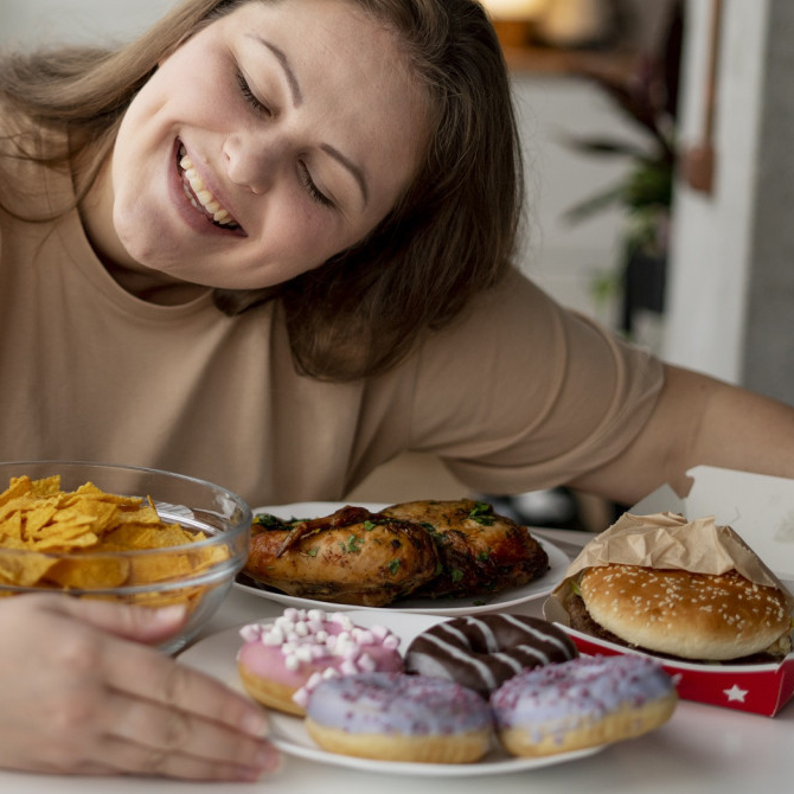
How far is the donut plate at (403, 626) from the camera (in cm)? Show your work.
Edge pixels: (182, 655), (601, 749)
Real span ≈ 27.9 cm
Span in pixels = √((601 - 182)² + (749 - 655)²) = 429 px
Focal length ≈ 1330 px
Distance from the camera = focal length × real span / span in pixels = 1330 × 27.9 / 429 = 86.5 cm
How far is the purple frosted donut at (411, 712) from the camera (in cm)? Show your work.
Edge pixels: (306, 711), (493, 723)
Real span ≈ 11.5 cm
Span in pixels = √((493 - 306)² + (723 - 711)²) = 187 px
Distance from the camera = focal length × real span / span in pixels = 1330 × 11.5 / 187 = 81.8 cm
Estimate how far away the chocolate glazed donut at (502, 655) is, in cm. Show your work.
Edge pixels: (404, 661), (578, 653)
Real span ≈ 11.8 cm
Span in pixels = √((578 - 404)² + (661 - 653)²) = 174 px
Distance from the camera = focal length × real span / span in pixels = 1330 × 11.8 / 174 = 90.2 cm
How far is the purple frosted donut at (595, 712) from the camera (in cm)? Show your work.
Edge pixels: (497, 727), (675, 684)
Real span ≈ 11.4 cm
Span in pixels = √((675 - 497)² + (727 - 684)²) = 183 px
Distance from the camera = focal length × real span / span in pixels = 1330 × 11.4 / 183 = 82.9 cm
